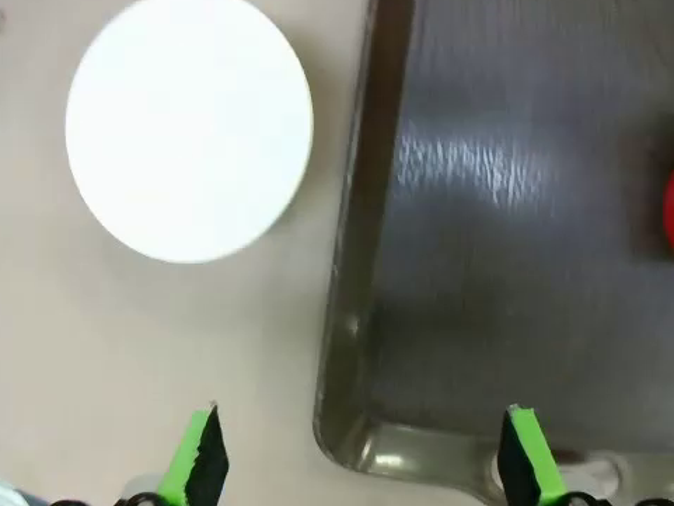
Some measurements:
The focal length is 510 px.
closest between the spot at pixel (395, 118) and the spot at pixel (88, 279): the spot at pixel (395, 118)
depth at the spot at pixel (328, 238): 25.3 cm
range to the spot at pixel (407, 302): 25.3 cm
